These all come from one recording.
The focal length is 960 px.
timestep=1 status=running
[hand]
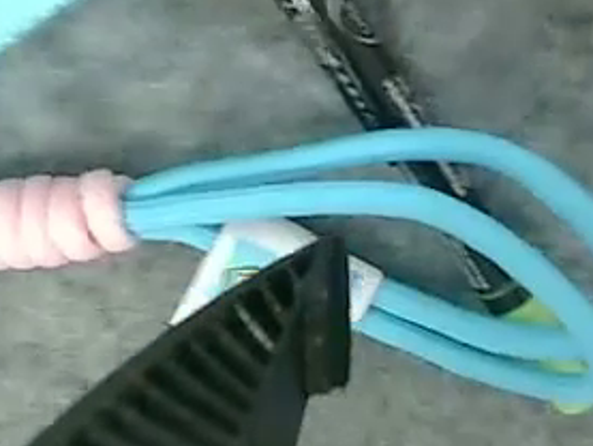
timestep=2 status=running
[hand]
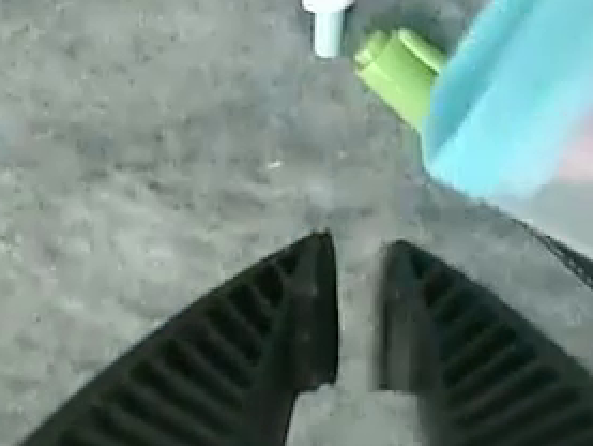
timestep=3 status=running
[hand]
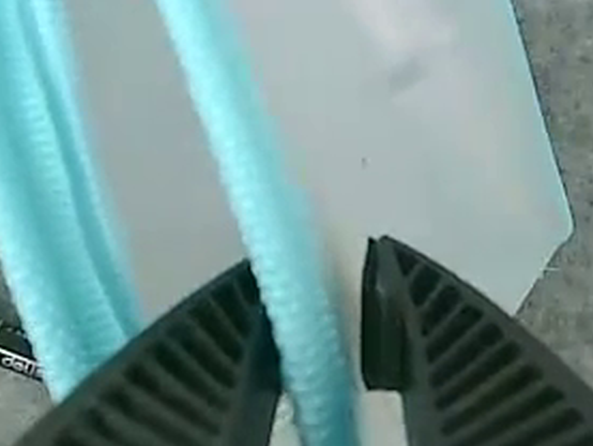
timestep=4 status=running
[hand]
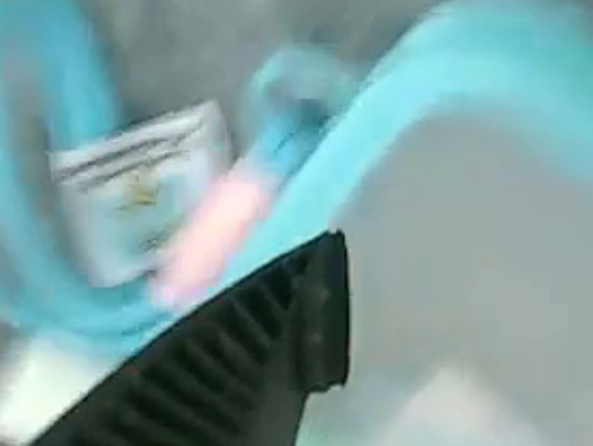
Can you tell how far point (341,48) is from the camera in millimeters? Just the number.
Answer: 175
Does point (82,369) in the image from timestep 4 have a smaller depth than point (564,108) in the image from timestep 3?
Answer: yes
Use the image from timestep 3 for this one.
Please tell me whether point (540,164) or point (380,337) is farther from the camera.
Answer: point (540,164)
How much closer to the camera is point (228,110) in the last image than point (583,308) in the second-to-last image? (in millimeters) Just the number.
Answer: 106
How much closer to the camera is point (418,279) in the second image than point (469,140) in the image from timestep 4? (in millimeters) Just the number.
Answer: 57
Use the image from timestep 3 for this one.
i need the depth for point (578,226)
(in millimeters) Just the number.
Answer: 291
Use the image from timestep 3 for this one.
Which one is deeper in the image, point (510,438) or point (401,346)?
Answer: point (401,346)
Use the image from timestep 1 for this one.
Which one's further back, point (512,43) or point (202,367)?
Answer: point (512,43)
